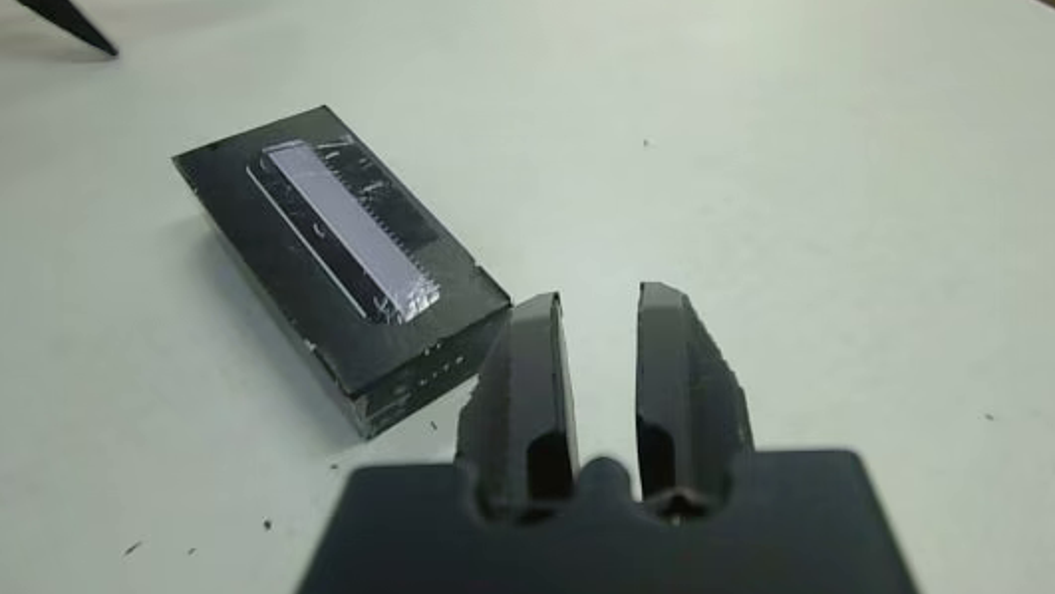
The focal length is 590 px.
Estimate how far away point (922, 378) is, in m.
0.218
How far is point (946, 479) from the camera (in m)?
0.194
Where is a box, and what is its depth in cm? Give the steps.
Pixel: (394, 314)
Endpoints: (271, 305), (415, 199)
Apparent span = √((415 − 271)² + (305 − 199)²) = 179 px
Actual span ≈ 5.9 cm
Depth = focal length × actual span / apparent span = 590 × 5.9 / 179 = 19.4 cm
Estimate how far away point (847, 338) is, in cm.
22.6
